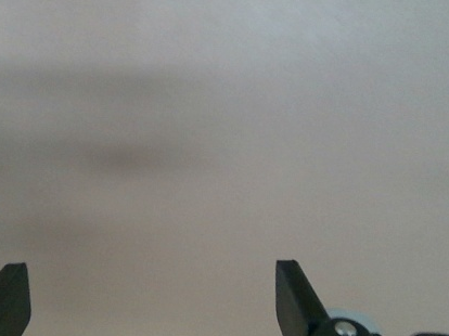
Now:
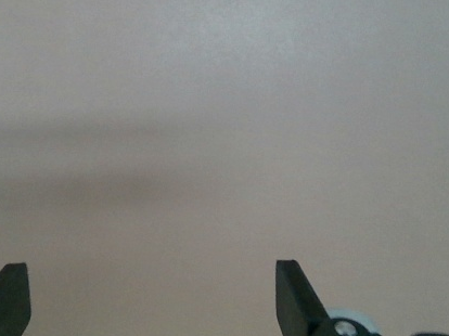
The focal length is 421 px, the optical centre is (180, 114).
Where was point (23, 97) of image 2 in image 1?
[82, 106]
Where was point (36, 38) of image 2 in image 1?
[104, 37]
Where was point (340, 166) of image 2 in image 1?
out of view
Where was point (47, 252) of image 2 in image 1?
[96, 287]
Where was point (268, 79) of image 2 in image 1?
[390, 112]
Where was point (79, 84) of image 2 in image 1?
[153, 97]
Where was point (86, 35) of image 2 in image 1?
[166, 37]
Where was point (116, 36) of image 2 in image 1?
[204, 42]
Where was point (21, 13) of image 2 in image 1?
[88, 4]
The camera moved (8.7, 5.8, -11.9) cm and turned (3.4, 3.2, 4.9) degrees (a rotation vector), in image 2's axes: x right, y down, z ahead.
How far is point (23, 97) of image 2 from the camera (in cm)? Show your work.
Match in image 1: (82, 106)
Lens distortion: small
With the camera's turn undone = (82, 106) rotated by (-3.4, -3.2, -4.9) degrees = (57, 141)
Disparity in y = 141 - 97 = 44 px
Pixels from centre = 141 - 114 = 27 px
Depth = (focal length × move down - pixels from centre × move ahead) / disparity = (421 × 5.8 - 27 × (-11.9)) / 44 = (2441.8 - (-321.3)) / 44 = 2763.1 / 44 = 62.8 cm
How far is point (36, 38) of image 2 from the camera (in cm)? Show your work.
Match in image 1: (104, 37)
Lens distortion: small
With the camera's turn undone = (104, 37) rotated by (-3.4, -3.2, -4.9) degrees = (75, 70)
Disparity in x = 75 - 36 = 39 px
Pixels from centre = 75 - 180 = -105 px
Depth = (focal length × move right - pixels from centre × move ahead) / disparity = (421 × 8.7 - (-105) × (-11.9)) / 39 = (3662.7 - 1249.5) / 39 = 2413.2 / 39 = 61.9 cm
